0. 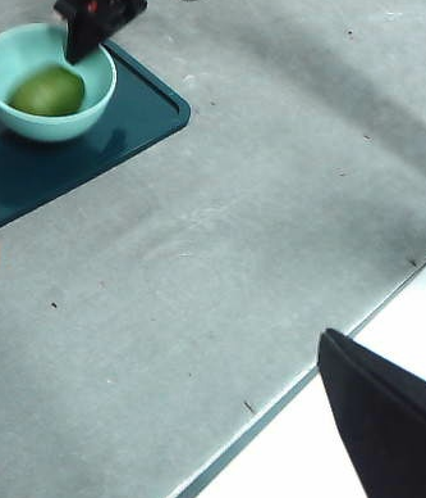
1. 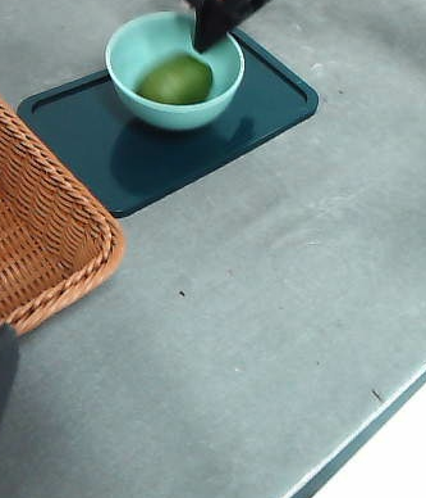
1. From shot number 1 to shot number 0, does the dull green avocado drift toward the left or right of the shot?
Left.
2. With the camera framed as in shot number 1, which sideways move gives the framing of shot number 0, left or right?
Right.
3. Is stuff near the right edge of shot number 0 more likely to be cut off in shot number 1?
Yes.
